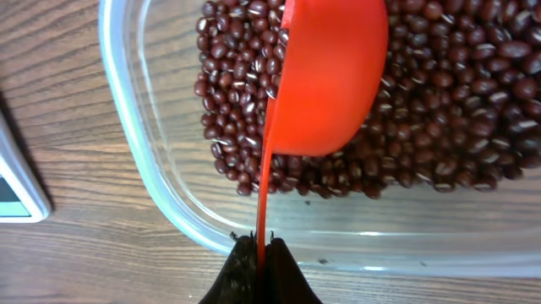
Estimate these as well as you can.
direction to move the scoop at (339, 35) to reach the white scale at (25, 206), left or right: left
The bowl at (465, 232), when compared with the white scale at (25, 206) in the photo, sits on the right.
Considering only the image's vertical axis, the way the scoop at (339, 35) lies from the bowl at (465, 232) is up.
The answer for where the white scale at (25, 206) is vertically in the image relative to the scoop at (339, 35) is down.
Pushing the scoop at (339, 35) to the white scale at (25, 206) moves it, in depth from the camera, farther
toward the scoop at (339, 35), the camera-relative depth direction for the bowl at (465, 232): closer
